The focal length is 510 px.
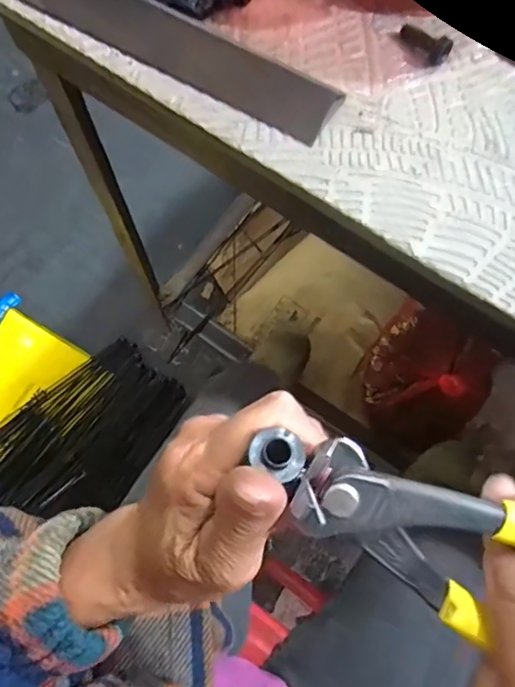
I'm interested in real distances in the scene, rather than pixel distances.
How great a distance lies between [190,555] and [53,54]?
43.1cm

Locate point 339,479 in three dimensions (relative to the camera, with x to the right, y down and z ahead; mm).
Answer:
(26, 43, 161)

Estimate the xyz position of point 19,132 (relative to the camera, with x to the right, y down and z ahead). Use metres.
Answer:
(-0.631, -0.560, 1.355)

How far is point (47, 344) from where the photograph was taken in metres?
1.097

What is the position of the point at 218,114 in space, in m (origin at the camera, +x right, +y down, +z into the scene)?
(-0.026, -0.154, 0.344)

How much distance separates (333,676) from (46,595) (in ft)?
1.047

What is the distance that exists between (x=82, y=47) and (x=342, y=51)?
0.185 meters

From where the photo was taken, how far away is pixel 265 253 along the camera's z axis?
111.5 cm

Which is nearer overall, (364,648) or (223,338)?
(364,648)

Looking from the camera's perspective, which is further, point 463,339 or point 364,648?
point 463,339

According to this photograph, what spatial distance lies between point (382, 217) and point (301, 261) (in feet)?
2.515

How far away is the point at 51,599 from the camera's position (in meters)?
0.212

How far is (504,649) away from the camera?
154 millimetres

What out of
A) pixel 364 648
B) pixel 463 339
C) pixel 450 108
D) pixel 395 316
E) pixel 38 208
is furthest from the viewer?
pixel 38 208

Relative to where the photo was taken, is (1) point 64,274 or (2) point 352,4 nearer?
(2) point 352,4

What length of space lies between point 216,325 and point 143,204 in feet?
1.285

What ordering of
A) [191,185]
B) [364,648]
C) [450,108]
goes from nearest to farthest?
1. [450,108]
2. [364,648]
3. [191,185]

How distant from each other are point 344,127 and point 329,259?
724 millimetres

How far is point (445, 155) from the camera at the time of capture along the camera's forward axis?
0.346m

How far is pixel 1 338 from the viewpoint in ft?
3.596

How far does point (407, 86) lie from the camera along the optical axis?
360mm

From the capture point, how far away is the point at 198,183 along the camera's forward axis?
3.882 feet

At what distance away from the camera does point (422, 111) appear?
1.168 ft
